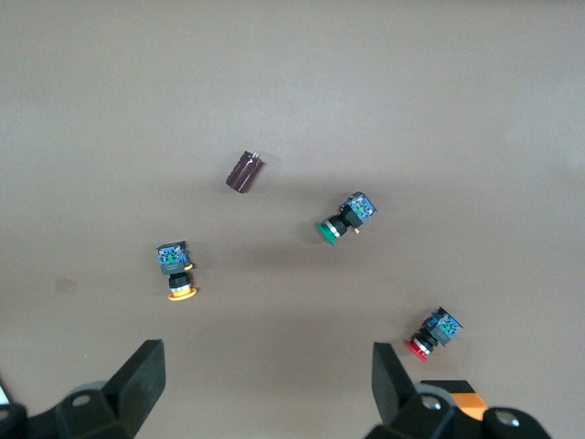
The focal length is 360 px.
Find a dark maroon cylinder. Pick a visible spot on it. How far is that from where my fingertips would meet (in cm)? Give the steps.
Where the fingertips would meet: at (271, 349), depth ≈ 16.4 cm
Dark maroon cylinder: at (249, 166), depth ≈ 46.6 cm
Ahead = object depth - fingertip depth = 46.6 - 16.4 = 30.2 cm
Right of the fingertips ≈ -4.9 cm
Down from the fingertips ≈ -13.1 cm
Total distance = sqrt(ahead^2 + right^2 + down^2) = sqrt(30.2^2 + (-4.9)^2 + (-13.1)^2) = 33.3 cm
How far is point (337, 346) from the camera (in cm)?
54.5
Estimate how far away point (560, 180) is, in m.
0.498
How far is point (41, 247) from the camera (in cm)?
51.0
